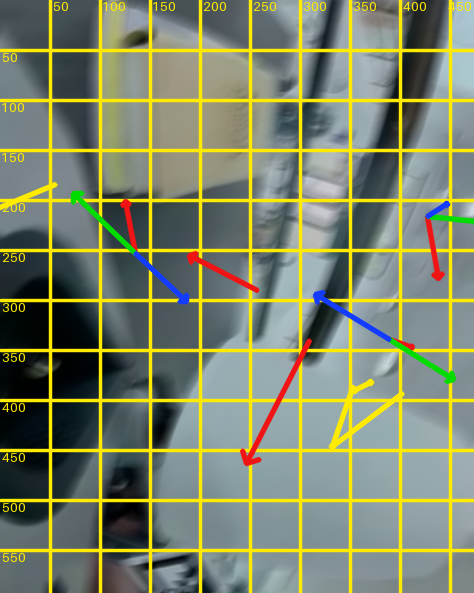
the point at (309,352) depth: 0.734 m
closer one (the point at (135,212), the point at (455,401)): the point at (135,212)
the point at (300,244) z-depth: 7.565 m
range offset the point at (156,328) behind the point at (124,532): 0.297 m
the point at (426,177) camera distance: 5.328 m
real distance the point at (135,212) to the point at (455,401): 4.732 m
